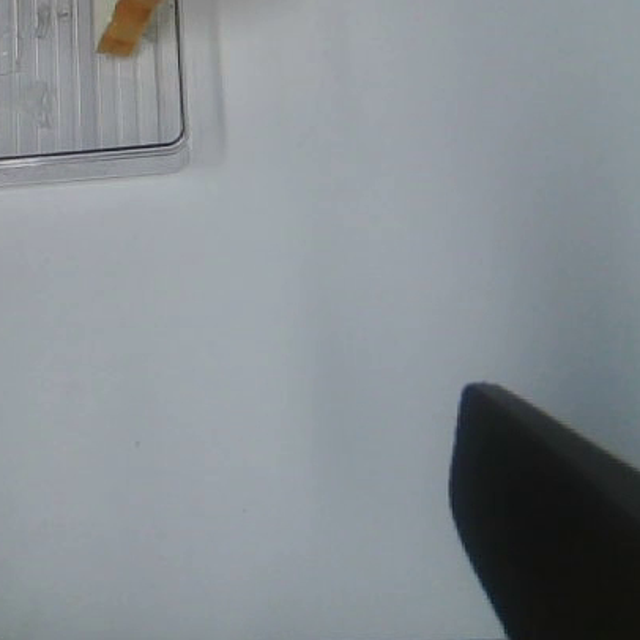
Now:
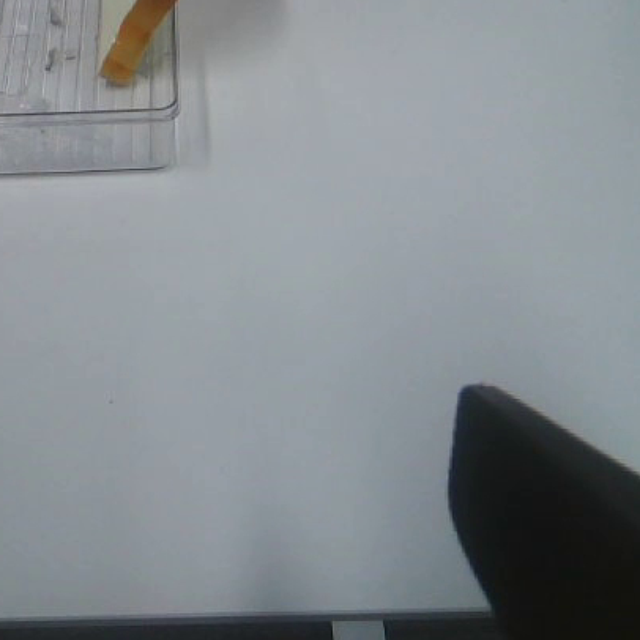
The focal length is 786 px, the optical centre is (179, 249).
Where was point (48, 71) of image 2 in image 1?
[39, 38]
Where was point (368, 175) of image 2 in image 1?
[399, 168]
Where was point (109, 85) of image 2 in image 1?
[109, 58]
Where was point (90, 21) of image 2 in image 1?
out of view
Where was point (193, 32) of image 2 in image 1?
out of view
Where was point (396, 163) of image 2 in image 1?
[432, 149]
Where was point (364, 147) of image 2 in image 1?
[398, 129]
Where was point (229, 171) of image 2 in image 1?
[247, 167]
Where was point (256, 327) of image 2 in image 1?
[277, 361]
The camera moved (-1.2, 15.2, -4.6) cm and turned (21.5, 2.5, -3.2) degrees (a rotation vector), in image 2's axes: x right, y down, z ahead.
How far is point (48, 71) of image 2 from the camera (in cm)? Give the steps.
Match in image 1: (39, 38)
Lens distortion: small
With the camera's turn undone = (39, 38) rotated by (-21.5, -2.5, 3.2) degrees = (11, 329)
Shift in y = 329 - 71 = 258 px
Pixels from centre = 329 - 249 = 80 px
Depth = (focal length * move down - pixels from centre * move ahead) / shift = (786 * 15.2 - 80 * (-4.6)) / 258 = (11947.2 - (-368)) / 258 = 12315.2 / 258 = 47.7 cm
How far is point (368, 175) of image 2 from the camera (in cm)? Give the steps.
Match in image 1: (399, 168)
Lens distortion: small
With the camera's turn undone = (399, 168) rotated by (-21.5, -2.5, 3.2) degrees = (365, 480)
Shift in y = 480 - 175 = 305 px
Pixels from centre = 480 - 249 = 231 px
Depth = (focal length * move down - pixels from centre * move ahead) / shift = (786 * 15.2 - 231 * (-4.6)) / 305 = (11947.2 - (-1062.6)) / 305 = 13009.8 / 305 = 42.7 cm
